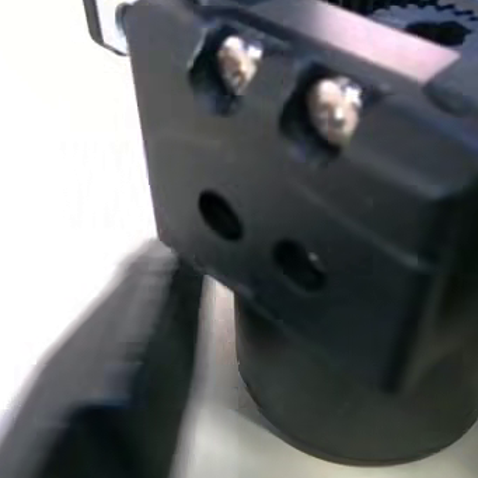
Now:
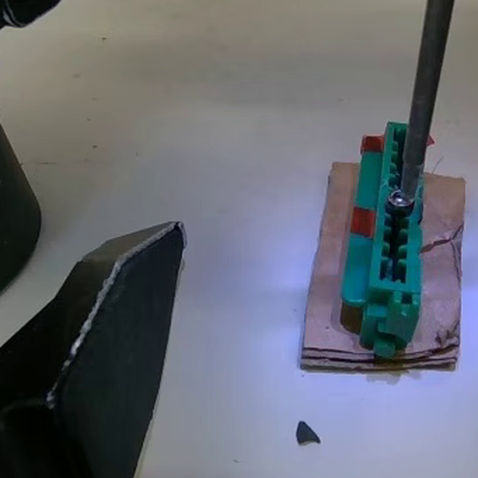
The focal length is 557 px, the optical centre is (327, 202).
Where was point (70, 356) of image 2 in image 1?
on the gripper
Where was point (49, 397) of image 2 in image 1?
on the gripper
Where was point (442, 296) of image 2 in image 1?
out of view
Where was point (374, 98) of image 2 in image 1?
out of view
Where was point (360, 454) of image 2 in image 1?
out of view
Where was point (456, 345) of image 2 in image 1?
out of view
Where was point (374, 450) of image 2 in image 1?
out of view
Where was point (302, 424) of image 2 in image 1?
out of view
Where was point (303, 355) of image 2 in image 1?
out of view
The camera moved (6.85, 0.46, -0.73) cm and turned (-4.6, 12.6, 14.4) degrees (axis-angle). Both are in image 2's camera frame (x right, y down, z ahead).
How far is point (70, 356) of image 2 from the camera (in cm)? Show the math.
Same point in image 1: it moves with the camera, so can't triangulate
Depth by eye ~ 6.2 cm
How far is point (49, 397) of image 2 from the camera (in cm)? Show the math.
Same point in image 1: it moves with the camera, so can't triangulate
Depth by eye ~ 5.8 cm
